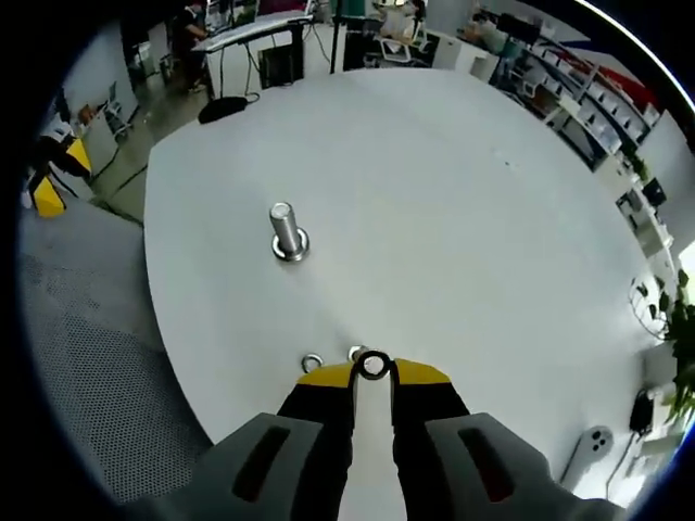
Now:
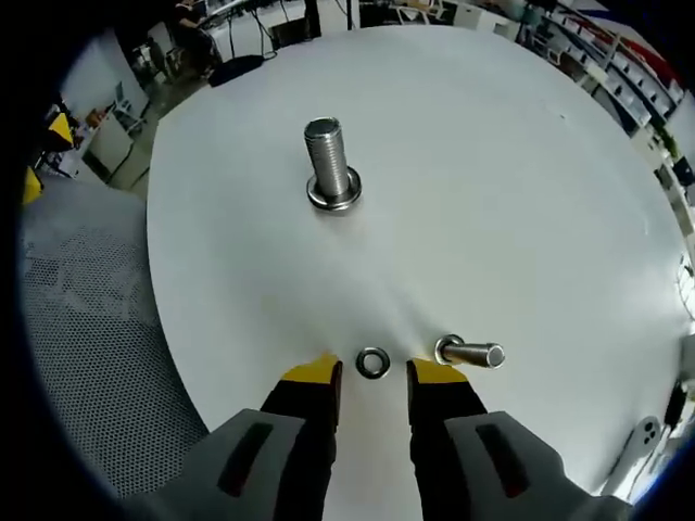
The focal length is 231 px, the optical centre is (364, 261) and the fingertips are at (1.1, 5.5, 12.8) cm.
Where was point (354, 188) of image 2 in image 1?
[304, 247]
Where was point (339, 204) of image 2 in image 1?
[294, 257]
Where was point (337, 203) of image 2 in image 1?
[292, 256]
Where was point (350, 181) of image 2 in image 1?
[301, 242]
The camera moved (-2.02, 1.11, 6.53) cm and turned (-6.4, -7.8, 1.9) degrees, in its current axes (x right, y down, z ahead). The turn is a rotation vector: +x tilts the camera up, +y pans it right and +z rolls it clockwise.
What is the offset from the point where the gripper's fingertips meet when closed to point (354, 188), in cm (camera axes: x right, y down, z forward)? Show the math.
Same point in image 1: (304, 247)
Lens distortion: small
Without the rotation = (304, 247) rotated by (6.4, 7.8, -1.9) degrees = (335, 223)
Parallax in y = 223 - 188 = 35 px
Pixels from centre = 223 - 261 = -38 px
Depth = (focal length * move down - pixels from centre * move ahead) / parallax = (231 * 1.11 - (-38) * 6.53) / 35 = (256.41 - (-248.14)) / 35 = 504.55 / 35 = 14.4 cm
Right of the camera ~ -0.6 cm
Down from the camera ~ -4.7 cm
Offset = (right, down, depth) - fingertips = (-0.6, -4.7, 14.4) - (1.1, 5.5, 12.8) = (-1.7, -10.2, 1.6) cm
Would closing now pinch that exact spot? no
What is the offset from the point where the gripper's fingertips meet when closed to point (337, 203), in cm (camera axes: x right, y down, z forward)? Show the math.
Same point in image 1: (292, 256)
Lens distortion: too large to triangulate
Depth by eye ~ 14.0 cm
Right of the camera = (x - centre x) * depth / focal length = (337 - 364) * 14.0 / 231 = -1.6 cm
Down from the camera = (y - centre y) * depth / focal length = (203 - 261) * 14.0 / 231 = -3.5 cm
Offset = (right, down, depth) - fingertips = (-1.6, -3.5, 14.0) - (1.1, 5.5, 12.8) = (-2.7, -9.0, 1.2) cm
Would closing now pinch that exact spot? no
